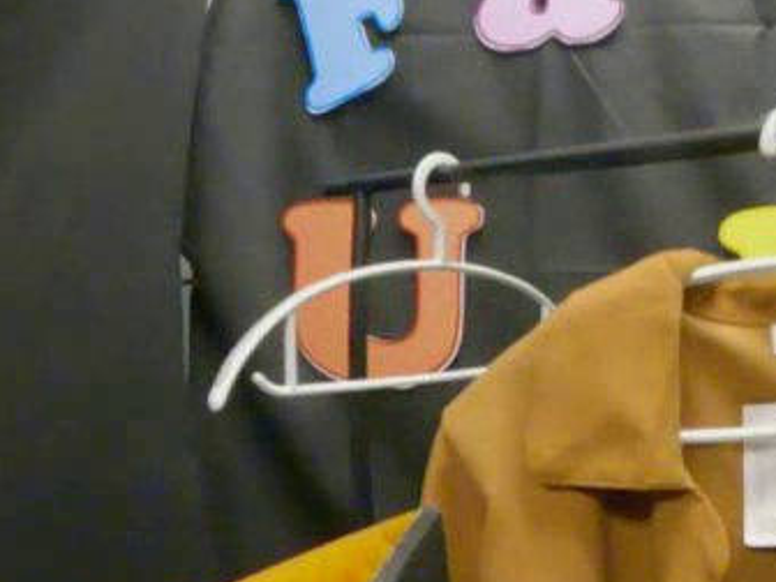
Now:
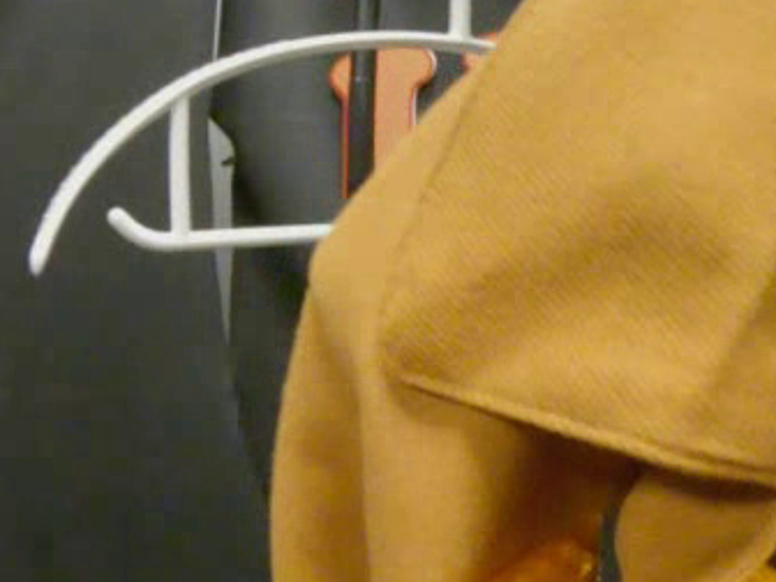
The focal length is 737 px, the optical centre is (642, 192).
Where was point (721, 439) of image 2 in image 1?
[594, 481]
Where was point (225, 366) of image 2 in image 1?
[192, 456]
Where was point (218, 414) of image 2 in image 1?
[181, 494]
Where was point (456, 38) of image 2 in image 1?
[438, 261]
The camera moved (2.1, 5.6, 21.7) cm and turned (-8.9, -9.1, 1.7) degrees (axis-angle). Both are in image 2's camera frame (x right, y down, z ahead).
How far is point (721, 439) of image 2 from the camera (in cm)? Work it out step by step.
Match in image 1: (594, 481)
Lens distortion: too large to triangulate
Estimated depth ≈ 8.6 cm
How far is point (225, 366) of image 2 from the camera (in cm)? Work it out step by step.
Match in image 1: (192, 456)
Lens distortion: too large to triangulate
Estimated depth ≈ 78.2 cm
